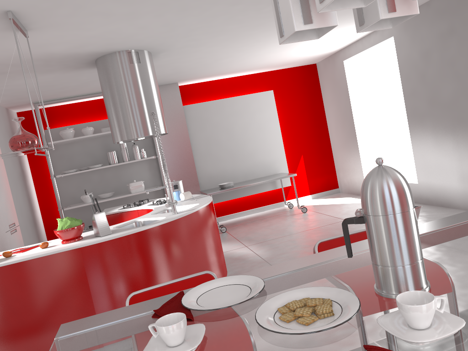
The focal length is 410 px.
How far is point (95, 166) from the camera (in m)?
6.32
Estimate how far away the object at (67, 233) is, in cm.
317.2
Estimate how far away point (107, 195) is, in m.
6.56
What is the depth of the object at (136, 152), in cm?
645.8
